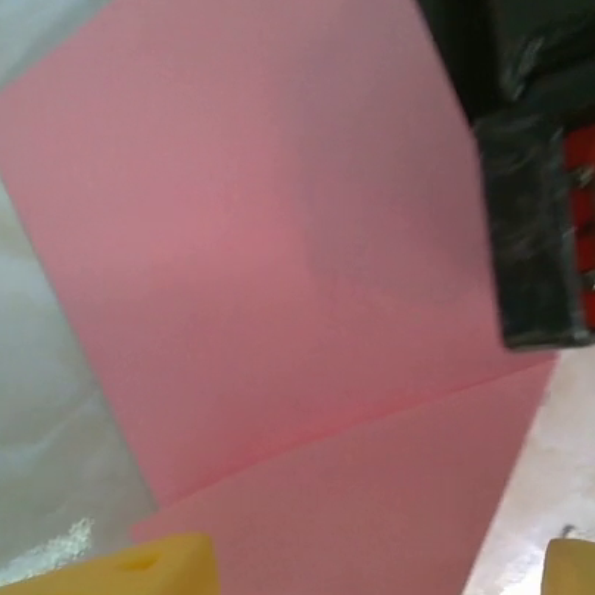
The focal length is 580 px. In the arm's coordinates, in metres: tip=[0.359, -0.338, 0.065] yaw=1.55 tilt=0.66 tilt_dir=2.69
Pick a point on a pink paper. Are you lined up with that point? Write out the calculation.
Pink paper: pixel (348, 538)
Where the gripper would land, going straight down: (354, 545)
Error right in the image ~ -0.001 m
Error up in the image ~ 0.002 m
Image right, in the arm's axes = (cos(yaw), sin(yaw)) = (cos(1.55), sin(1.55)) = (0.021, 1.000)
Image up, in the arm's axes = (-sin(yaw), cos(yaw)) = (-1.000, 0.021)
Move = error right * image right + error up * image up = -0.001 * (0.021, 1.000) + 0.002 * (-1.000, 0.021) = (-0.002, -0.001) m
Goal = tip + move = (0.359, -0.338) + (-0.002, -0.001) = (0.357, -0.339) m
Distance to move = sqrt((-0.002)**2 + (-0.001)**2) = 0.002 m
Lined up (within 0.02 m)? 0.002 < 0.02, so yes
